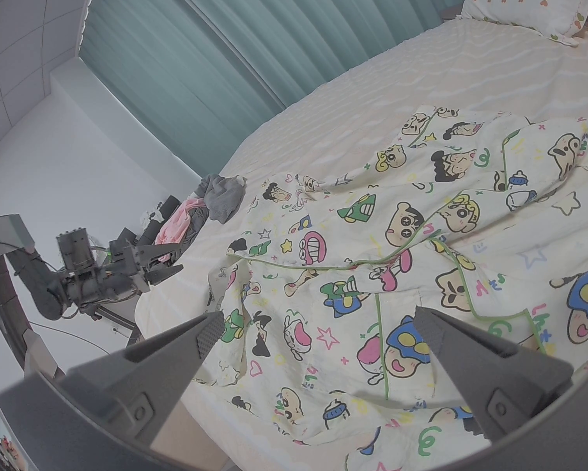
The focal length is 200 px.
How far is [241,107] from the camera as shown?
5.078ft

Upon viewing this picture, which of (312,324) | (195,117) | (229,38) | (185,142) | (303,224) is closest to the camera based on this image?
(312,324)

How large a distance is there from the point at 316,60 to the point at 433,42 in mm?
916

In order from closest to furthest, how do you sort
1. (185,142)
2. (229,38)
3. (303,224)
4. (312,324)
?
(312,324) < (303,224) < (229,38) < (185,142)

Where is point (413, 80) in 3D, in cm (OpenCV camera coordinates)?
(28.4, -36.9, 34.8)

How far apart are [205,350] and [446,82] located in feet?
1.67

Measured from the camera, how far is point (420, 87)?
31.3 centimetres

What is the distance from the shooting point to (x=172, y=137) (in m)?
2.06

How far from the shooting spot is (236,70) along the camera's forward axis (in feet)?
4.14

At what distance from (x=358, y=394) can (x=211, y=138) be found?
2.35m

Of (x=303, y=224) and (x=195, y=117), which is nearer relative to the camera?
(x=303, y=224)

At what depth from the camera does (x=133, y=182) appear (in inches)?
84.51

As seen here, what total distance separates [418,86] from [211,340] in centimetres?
53.7

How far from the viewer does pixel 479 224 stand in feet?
0.41

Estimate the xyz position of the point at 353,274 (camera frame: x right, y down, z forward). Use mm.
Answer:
(58, 39, 193)

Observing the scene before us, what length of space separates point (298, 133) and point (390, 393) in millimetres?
722

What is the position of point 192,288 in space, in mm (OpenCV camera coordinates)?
(-263, 140, 492)

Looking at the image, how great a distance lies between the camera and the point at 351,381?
0.14 metres

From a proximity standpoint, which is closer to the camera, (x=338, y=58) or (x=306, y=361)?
(x=306, y=361)

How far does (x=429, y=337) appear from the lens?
0.07 m

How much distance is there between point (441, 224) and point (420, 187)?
0.06m

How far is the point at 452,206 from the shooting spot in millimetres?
146

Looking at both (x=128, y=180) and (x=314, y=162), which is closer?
(x=314, y=162)
